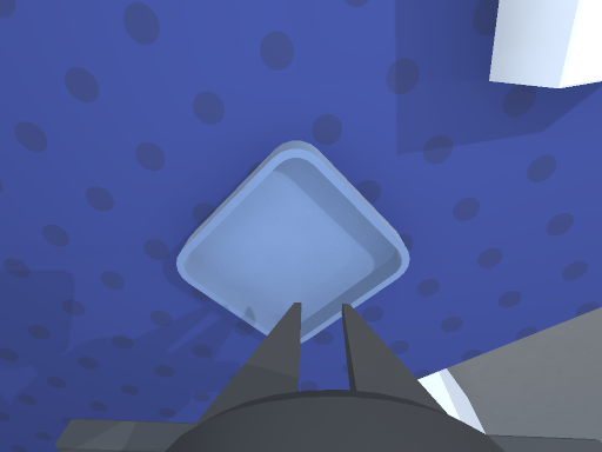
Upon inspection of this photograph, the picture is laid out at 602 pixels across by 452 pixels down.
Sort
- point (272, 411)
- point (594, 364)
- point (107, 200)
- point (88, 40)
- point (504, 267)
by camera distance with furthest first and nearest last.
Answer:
1. point (594, 364)
2. point (504, 267)
3. point (107, 200)
4. point (88, 40)
5. point (272, 411)

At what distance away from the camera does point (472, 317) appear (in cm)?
19.8

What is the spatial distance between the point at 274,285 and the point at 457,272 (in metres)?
0.110

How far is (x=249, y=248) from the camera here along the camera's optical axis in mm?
168

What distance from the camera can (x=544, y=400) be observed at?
176.4 centimetres

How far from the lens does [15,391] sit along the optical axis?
23.5 cm

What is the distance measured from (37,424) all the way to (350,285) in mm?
298

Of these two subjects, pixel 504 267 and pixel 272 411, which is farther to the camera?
pixel 504 267

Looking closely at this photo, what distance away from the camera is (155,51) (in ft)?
0.409

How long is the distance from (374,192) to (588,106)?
101 mm

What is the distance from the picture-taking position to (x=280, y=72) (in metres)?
0.129

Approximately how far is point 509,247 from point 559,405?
2391mm

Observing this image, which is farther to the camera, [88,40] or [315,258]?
[315,258]

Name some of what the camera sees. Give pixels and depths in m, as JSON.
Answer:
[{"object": "tray", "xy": [293, 244], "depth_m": 0.167}]

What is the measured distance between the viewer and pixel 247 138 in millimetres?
142

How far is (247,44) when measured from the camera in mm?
124

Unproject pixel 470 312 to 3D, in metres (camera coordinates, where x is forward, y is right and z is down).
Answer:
(0.196, 0.111, 0.056)

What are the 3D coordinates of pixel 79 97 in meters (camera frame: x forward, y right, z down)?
(0.133, -0.098, -0.057)
